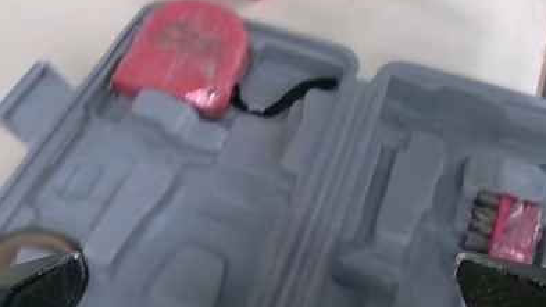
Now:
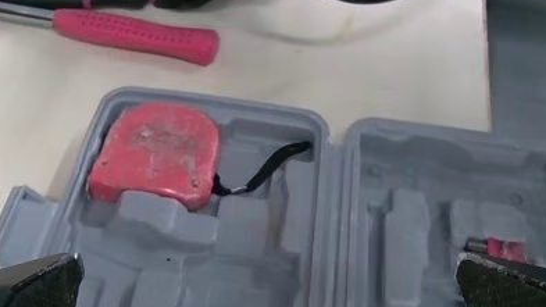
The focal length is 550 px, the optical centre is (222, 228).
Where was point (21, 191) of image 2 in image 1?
[41, 65]
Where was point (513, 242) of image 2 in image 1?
[529, 201]
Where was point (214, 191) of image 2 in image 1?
[231, 104]
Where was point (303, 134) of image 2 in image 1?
[333, 69]
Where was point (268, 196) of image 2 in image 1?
[284, 120]
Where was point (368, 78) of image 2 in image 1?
[418, 34]
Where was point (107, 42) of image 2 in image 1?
out of view
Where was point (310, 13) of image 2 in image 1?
out of view
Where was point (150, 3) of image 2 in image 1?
out of view
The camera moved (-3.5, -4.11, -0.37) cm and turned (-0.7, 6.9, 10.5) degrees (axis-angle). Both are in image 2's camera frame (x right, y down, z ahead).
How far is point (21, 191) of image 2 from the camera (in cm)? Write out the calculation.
Match in image 1: (41, 65)
Lens distortion: small
Corrected for the turn = (41, 65) rotated by (0.7, -6.9, -10.5) degrees = (-66, 93)
Shift in y = 93 - 191 = -98 px
Pixels from centre = 93 - 228 = -135 px
Depth = (focal length * move down - pixels from centre * move ahead) / shift = (550 * (-4.11) - (-135) * (-0.37)) / (-98) = (-2260.5 - 49.95) / (-98) = -2310.45 / (-98) = 23.6 cm
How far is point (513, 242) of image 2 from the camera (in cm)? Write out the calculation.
Match in image 1: (529, 201)
Lens distortion: small
Corrected for the turn = (529, 201) rotated by (0.7, -6.9, -10.5) degrees = (438, 149)
Shift in y = 149 - 242 = -93 px
Pixels from centre = 149 - 228 = -79 px
Depth = (focal length * move down - pixels from centre * move ahead) / shift = (550 * (-4.11) - (-79) * (-0.37)) / (-93) = (-2260.5 - 29.23) / (-93) = -2289.73 / (-93) = 24.6 cm
